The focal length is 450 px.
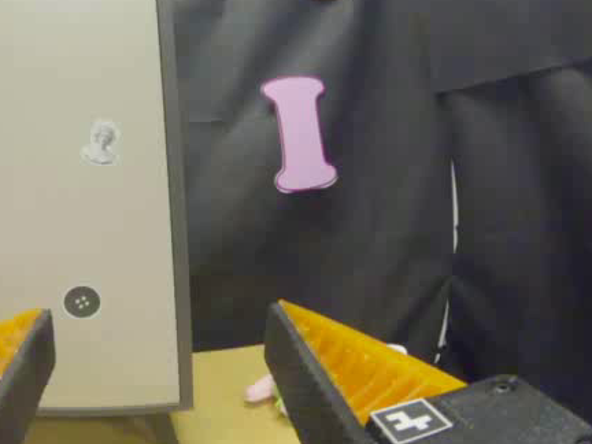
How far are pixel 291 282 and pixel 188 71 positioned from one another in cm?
71.0

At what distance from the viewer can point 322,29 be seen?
1.163m

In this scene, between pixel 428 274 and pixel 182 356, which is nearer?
pixel 182 356

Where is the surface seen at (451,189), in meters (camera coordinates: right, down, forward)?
(0.491, -0.089, 1.330)

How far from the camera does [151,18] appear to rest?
399 mm

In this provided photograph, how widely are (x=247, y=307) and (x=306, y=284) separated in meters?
0.181

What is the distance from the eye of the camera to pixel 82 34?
0.375 m

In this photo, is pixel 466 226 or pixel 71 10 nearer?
pixel 71 10

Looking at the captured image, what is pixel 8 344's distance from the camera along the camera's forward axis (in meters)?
0.118

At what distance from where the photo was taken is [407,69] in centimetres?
124.8

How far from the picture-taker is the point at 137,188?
42.4 centimetres

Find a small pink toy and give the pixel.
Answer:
(259,388)

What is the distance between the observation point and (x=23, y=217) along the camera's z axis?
385 mm

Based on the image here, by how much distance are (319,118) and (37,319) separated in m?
1.124

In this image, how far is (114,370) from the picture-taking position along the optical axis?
44.2cm

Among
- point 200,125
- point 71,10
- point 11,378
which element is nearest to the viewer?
point 11,378

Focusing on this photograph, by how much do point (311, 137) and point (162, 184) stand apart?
2.608ft

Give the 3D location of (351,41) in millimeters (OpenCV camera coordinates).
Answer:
(187, -562, 1179)
